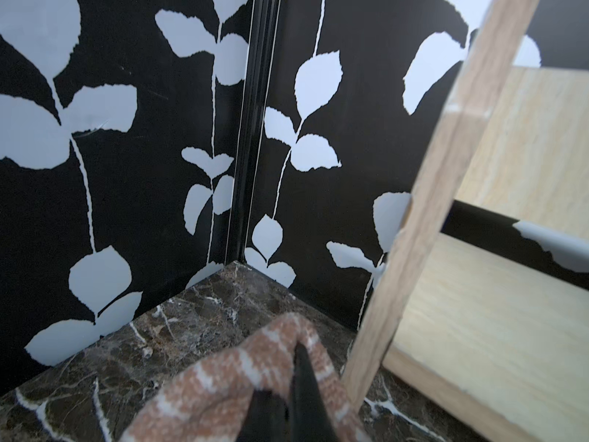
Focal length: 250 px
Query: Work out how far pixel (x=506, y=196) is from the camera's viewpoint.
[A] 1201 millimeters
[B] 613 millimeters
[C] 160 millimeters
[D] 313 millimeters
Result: C
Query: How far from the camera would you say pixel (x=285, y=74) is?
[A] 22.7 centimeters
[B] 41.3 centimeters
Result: B
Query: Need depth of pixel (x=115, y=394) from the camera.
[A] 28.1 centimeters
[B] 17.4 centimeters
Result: A
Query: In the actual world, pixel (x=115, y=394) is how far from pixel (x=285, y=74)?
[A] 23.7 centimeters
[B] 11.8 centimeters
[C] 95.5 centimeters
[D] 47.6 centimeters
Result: D
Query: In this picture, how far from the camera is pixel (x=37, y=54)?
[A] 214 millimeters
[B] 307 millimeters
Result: A
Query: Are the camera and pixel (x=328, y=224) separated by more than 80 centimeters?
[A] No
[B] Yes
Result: A
